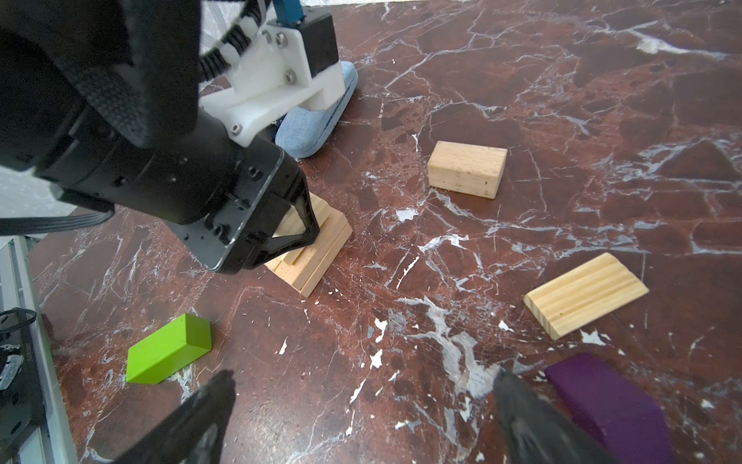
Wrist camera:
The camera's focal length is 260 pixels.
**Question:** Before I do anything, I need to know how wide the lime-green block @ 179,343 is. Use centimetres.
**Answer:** 3.8

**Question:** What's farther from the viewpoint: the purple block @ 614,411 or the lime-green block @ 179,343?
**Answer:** lime-green block

